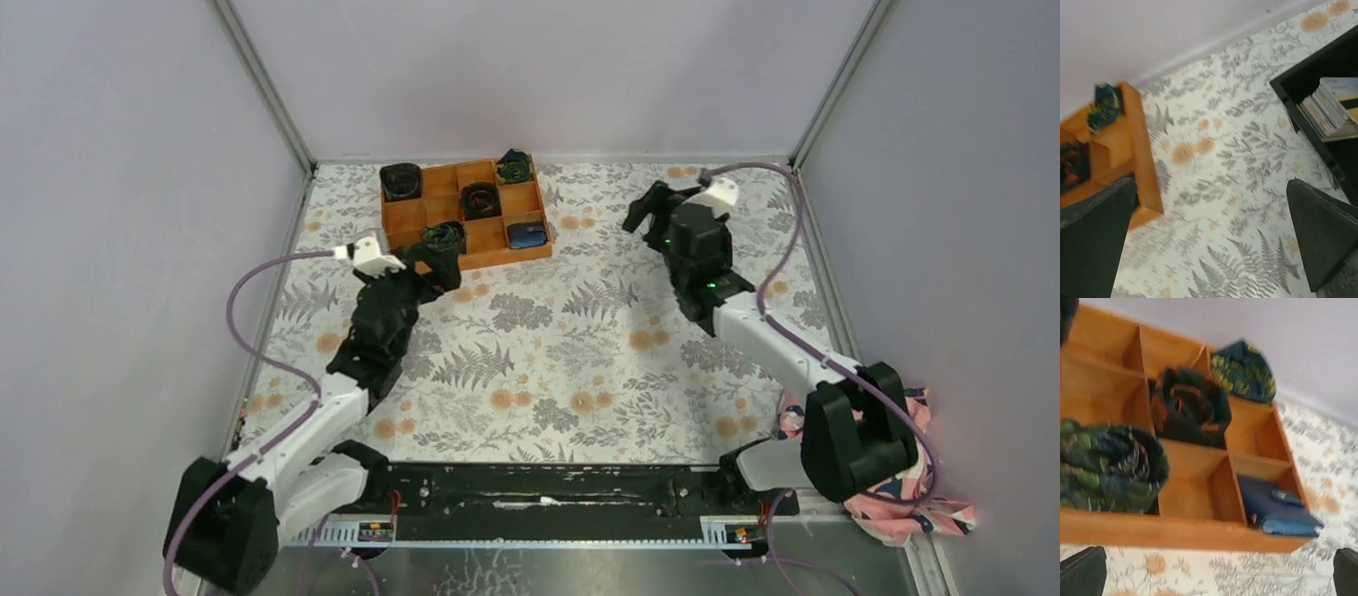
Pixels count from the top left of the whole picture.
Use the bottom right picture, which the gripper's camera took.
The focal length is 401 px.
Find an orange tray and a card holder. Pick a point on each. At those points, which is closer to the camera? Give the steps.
Orange tray: pixel (1063, 524), depth ≈ 30.3 cm
Card holder: pixel (1276, 509), depth ≈ 38.4 cm
Comparison: 30.3 < 38.4
Closer: orange tray
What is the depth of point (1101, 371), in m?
0.393
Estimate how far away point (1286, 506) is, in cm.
40.1
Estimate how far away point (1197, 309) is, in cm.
50.2
